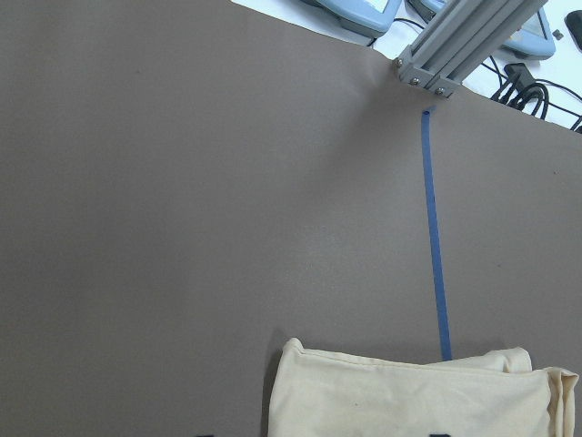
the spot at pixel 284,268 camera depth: 31.7 centimetres
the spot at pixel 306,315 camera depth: 30.9 centimetres
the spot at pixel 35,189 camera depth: 27.3 centimetres
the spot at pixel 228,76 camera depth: 36.8 centimetres
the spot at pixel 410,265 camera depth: 36.3 centimetres
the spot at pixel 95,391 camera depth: 24.2 centimetres
